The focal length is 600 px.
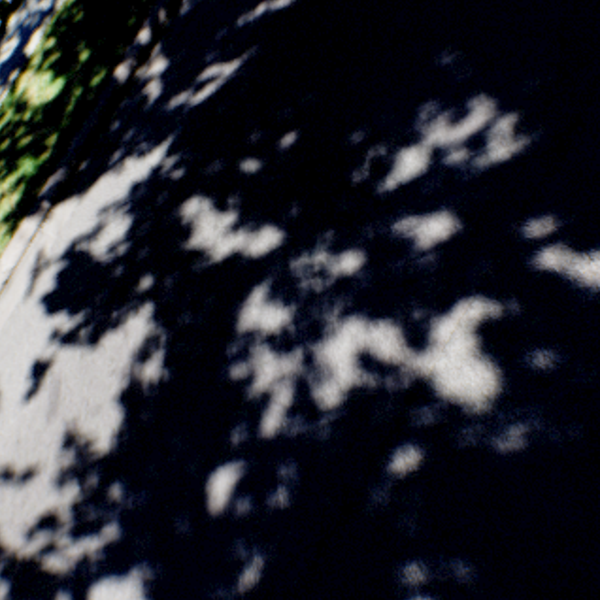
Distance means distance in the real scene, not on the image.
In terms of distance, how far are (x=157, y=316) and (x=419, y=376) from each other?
7.60 ft

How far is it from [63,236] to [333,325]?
3.37m

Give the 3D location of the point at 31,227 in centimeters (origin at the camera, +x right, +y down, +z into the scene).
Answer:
(-270, -78, 624)

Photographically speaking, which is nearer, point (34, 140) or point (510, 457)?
point (510, 457)

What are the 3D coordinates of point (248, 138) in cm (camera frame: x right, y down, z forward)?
(-41, -133, 477)

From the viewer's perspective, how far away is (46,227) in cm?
625

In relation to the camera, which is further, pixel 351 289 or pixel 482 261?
pixel 351 289

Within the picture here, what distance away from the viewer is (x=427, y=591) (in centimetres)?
327

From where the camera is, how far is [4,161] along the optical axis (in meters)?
6.88

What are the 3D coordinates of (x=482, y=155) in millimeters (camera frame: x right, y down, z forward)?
(1116, -888, 3518)

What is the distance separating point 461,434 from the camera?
3.31 meters

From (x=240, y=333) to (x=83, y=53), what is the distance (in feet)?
13.5

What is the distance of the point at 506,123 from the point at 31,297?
4754mm

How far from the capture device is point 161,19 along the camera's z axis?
230 inches

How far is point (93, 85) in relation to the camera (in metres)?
6.17

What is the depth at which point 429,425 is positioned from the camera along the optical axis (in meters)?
3.42

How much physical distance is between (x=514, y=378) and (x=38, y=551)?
12.9 feet

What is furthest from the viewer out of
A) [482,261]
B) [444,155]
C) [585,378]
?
[444,155]

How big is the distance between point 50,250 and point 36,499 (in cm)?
225

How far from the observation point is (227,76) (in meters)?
5.11

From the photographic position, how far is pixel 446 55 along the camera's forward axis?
3.80 m

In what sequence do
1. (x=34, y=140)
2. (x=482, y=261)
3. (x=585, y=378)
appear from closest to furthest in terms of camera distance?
(x=585, y=378)
(x=482, y=261)
(x=34, y=140)
